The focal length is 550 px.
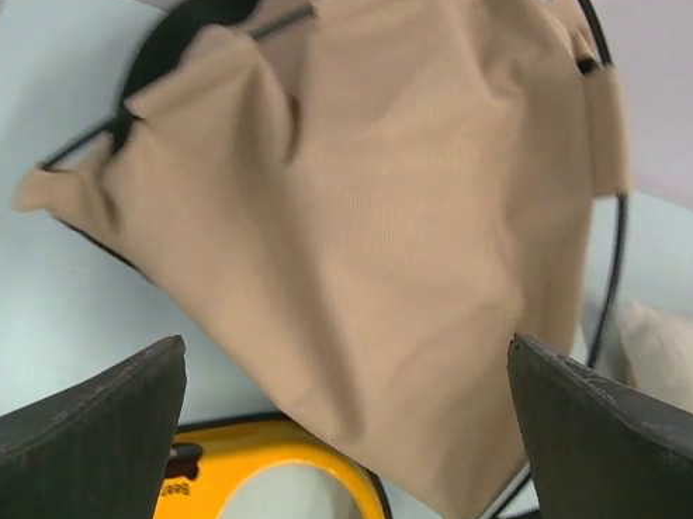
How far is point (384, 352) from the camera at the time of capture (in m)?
0.343

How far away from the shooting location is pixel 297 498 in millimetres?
471

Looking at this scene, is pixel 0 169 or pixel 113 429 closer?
pixel 113 429

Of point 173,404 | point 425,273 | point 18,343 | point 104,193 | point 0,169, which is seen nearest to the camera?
point 173,404

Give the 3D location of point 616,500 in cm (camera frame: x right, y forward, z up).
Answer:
(4.4, 8.6, -3.9)

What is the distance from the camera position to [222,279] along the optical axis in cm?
32.2

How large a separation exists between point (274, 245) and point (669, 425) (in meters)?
0.257

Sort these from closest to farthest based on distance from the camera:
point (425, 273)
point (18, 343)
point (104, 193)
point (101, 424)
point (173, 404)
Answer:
point (101, 424) → point (173, 404) → point (104, 193) → point (425, 273) → point (18, 343)

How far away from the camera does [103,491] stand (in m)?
0.098

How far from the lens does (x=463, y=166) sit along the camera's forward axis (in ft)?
1.105

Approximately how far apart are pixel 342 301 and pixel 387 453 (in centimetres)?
12.0

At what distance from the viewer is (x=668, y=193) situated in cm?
87.9

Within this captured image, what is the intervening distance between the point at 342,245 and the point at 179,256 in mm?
92

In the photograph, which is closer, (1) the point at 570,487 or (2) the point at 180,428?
(1) the point at 570,487

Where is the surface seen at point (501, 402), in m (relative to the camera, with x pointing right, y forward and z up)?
(0.108, 0.377, -0.100)

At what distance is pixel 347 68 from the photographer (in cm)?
30.8

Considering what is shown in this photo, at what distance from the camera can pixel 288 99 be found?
305 millimetres

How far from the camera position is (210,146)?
1.012 feet

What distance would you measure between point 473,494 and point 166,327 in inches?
11.53

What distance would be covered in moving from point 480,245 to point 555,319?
7.0 centimetres

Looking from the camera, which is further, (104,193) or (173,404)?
(104,193)

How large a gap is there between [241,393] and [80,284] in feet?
0.550

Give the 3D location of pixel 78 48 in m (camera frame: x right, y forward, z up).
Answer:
(-0.277, 0.573, 0.217)
